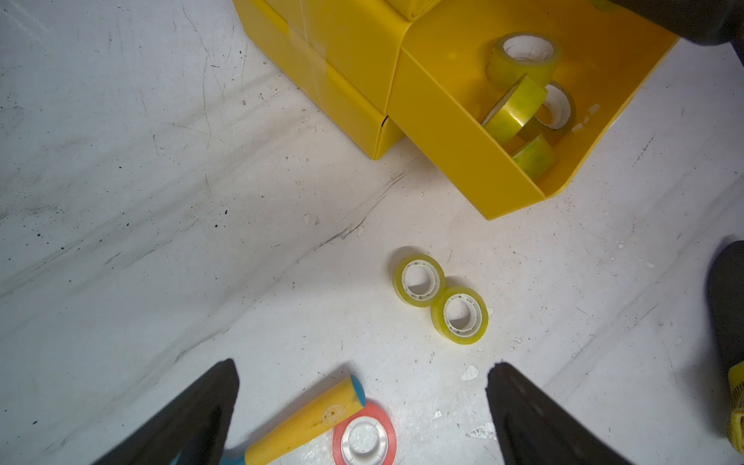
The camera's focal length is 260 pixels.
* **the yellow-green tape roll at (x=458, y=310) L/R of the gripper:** right
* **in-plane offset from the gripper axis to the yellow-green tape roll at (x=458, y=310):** right by 4 inches; down by 4 inches
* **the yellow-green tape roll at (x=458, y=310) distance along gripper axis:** 5 inches
